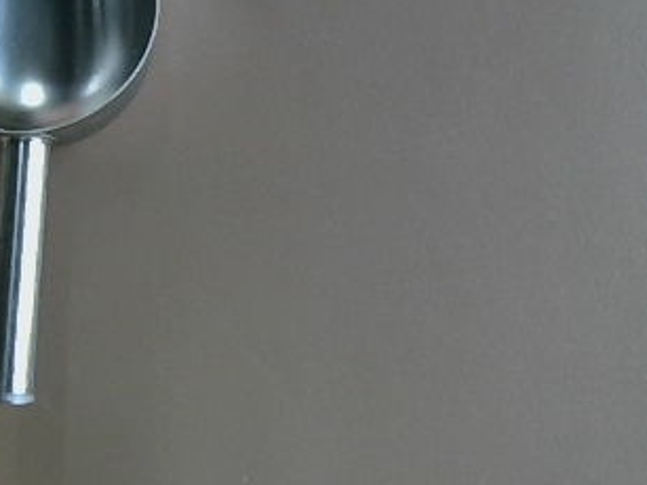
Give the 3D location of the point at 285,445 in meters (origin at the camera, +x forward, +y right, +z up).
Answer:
(0.385, -0.015, -0.081)

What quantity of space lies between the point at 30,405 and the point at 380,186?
0.165 metres

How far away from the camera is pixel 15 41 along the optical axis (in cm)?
36.9

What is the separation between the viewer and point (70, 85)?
0.373 metres

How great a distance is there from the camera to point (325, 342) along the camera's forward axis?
38.7 centimetres

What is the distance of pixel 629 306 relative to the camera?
0.388 metres

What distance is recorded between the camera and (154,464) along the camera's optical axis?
0.384 m

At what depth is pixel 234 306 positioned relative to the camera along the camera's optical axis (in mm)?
387

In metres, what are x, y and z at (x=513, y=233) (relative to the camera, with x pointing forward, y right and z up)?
(0.389, 0.075, 0.004)

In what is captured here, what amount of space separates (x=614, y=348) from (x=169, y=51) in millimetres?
212

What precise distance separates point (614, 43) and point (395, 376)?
15.7 cm

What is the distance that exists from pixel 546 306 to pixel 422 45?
115 mm

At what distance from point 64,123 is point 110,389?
111 millimetres

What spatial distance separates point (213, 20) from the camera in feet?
1.284

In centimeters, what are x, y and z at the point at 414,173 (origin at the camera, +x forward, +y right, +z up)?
(39.0, 3.6, 2.7)

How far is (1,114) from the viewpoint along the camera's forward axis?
36.1 centimetres

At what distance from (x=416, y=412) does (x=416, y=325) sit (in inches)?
1.34

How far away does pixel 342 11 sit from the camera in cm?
39.2
